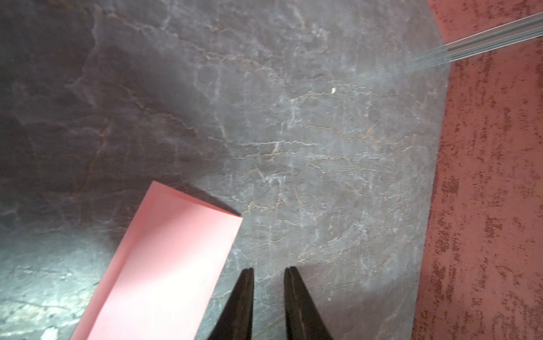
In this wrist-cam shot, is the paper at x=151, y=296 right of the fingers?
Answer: no
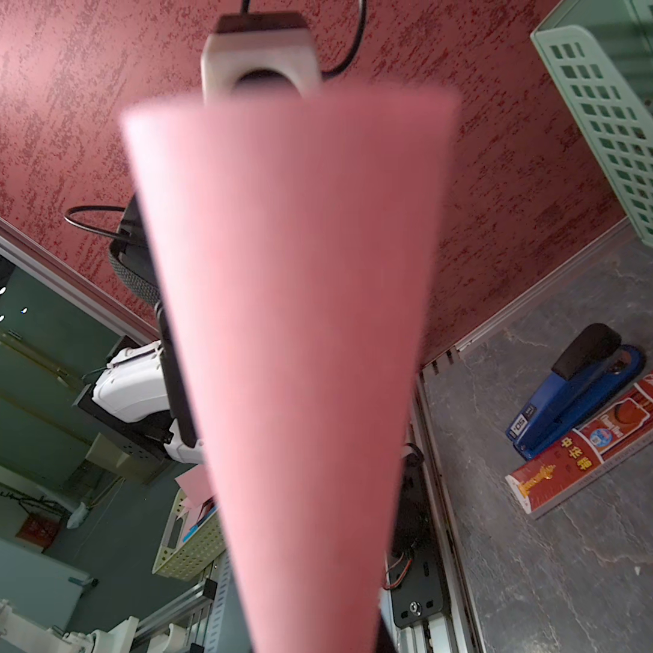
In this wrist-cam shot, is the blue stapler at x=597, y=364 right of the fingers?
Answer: yes
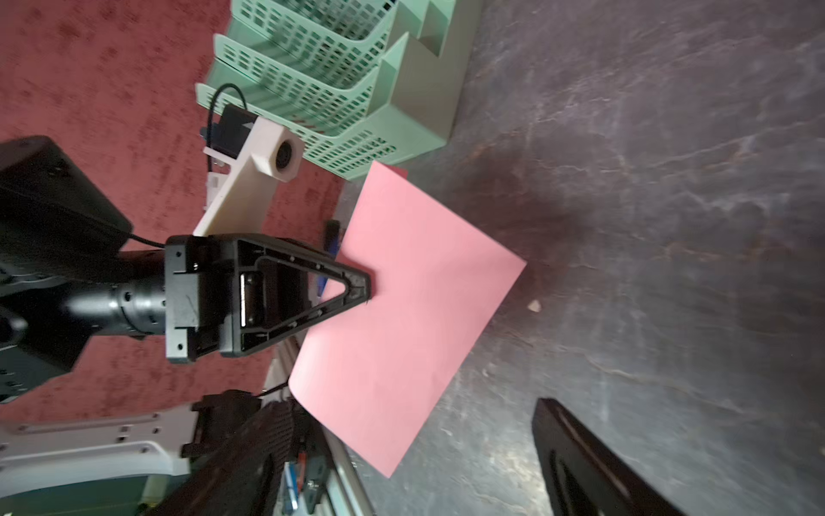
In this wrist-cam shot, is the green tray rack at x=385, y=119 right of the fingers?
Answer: no
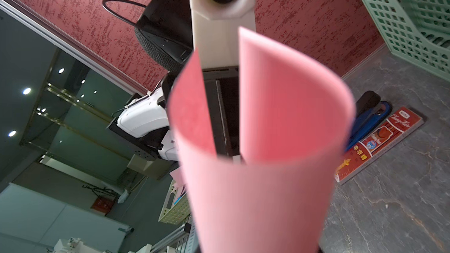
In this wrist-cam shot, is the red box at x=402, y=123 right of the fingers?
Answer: yes
